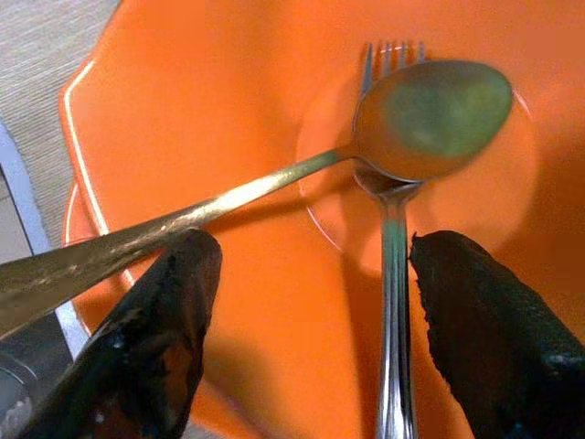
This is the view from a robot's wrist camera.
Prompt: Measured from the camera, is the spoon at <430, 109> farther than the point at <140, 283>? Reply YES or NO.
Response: YES

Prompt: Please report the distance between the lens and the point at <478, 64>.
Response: Close to 13.8 cm.

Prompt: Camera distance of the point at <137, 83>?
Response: Looks like 11.4 cm.

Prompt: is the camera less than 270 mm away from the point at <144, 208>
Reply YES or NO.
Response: YES

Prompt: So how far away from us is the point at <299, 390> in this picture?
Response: Around 10.5 cm.

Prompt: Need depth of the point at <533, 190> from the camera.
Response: Roughly 14.5 cm from the viewpoint.

